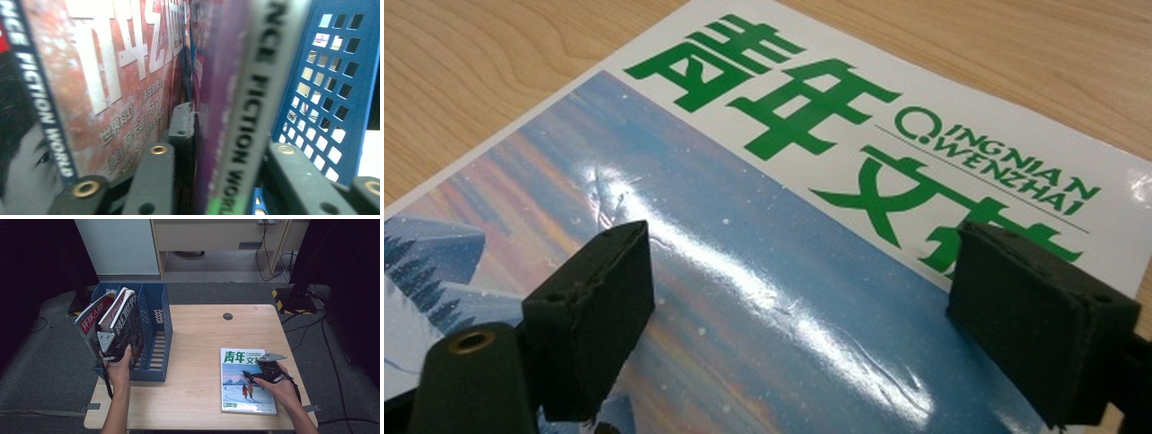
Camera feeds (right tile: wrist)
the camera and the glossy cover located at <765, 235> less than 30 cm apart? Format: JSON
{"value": true}
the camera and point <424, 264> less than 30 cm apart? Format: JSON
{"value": true}
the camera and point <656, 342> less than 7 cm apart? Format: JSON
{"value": false}
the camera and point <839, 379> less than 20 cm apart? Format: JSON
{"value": true}
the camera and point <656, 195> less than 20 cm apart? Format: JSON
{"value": true}
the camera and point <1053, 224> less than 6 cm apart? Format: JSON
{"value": false}
